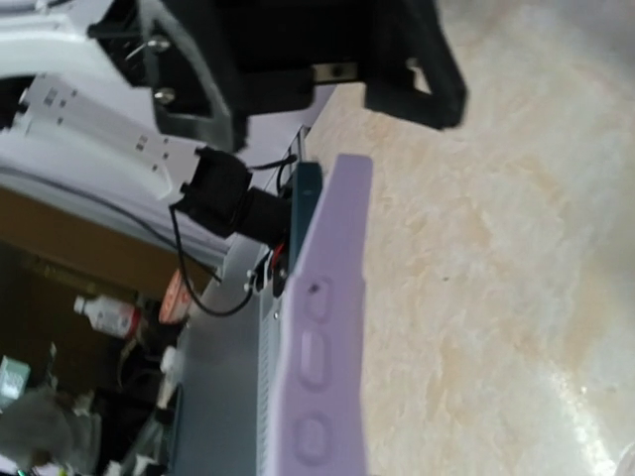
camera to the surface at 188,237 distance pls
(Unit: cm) Roughly 89.8cm
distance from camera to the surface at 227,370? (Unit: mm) Roughly 653mm
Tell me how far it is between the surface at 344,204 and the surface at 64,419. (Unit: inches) Roughly 109.9in
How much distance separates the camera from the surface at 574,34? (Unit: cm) Roughly 28.0cm
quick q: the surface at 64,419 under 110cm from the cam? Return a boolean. False
